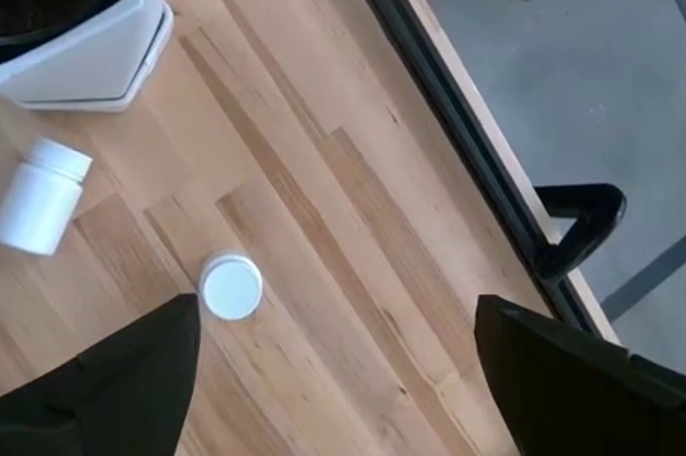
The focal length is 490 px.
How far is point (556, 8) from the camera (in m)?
1.353
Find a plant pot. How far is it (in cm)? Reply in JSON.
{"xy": [76, 67], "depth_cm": 25.1}
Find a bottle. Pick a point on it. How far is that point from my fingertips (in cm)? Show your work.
Where the fingertips would meet: at (346, 312), depth ≈ 10.9 cm
Bottle: at (40, 203), depth ≈ 30.6 cm
Forward = object depth − fingertip depth = 30.6 − 10.9 = 19.7 cm
Right of the fingertips ≈ -17.3 cm
Down from the fingertips ≈ -3.5 cm
Distance = √(forward² + right² + down²) = √(19.7² + (-17.3)² + (-3.5)²) = 26.5 cm
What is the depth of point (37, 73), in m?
0.229
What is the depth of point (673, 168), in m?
1.449
